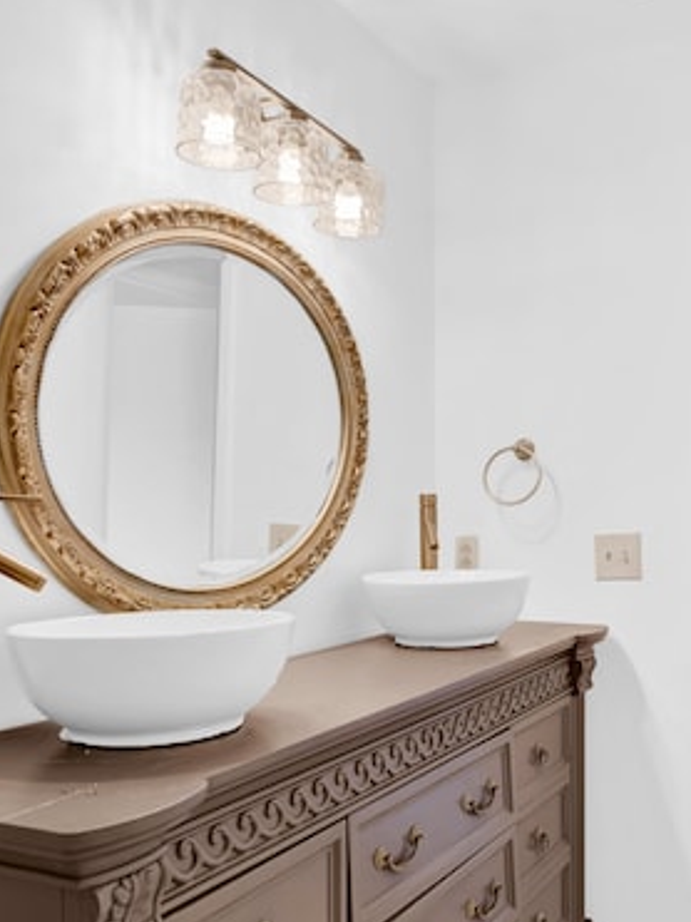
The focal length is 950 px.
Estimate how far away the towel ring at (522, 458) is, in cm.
259.8
